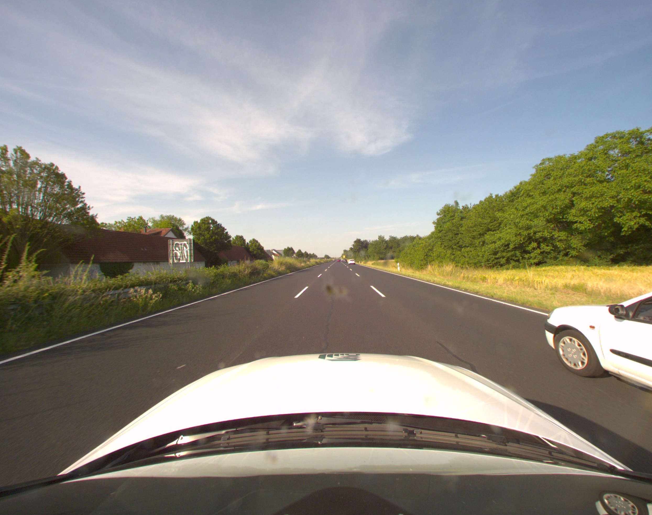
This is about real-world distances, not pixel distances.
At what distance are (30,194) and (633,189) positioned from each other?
41979 millimetres

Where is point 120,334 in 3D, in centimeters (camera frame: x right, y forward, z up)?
(-434, 559, -162)

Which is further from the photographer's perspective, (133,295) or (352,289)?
(352,289)

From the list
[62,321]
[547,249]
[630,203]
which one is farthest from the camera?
[547,249]

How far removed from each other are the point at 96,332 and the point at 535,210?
102 feet

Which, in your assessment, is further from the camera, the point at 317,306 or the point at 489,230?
the point at 489,230

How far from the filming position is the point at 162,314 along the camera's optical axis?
25.5 ft

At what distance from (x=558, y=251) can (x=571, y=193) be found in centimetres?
498

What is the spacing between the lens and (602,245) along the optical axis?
2132 centimetres

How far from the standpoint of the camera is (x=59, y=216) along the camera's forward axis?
22.7 m

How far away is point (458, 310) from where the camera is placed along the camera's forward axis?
7.16 metres

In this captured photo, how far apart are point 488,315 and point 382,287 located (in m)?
6.82

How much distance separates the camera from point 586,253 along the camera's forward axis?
21.6 m

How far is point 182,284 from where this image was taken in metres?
10.7

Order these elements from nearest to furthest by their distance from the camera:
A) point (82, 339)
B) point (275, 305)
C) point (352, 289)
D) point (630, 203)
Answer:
1. point (82, 339)
2. point (275, 305)
3. point (352, 289)
4. point (630, 203)

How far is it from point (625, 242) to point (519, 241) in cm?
916

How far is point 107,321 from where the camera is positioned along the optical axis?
6.70 m

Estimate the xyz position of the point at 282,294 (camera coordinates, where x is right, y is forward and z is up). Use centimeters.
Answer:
(-190, 1142, -163)

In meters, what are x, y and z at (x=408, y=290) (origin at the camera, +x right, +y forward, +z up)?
(3.91, 11.80, -1.53)

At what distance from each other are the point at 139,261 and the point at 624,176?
47.4 m

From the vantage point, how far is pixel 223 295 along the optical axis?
11250 mm

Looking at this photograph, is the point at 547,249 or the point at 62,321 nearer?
the point at 62,321

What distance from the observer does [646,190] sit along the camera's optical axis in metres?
16.2
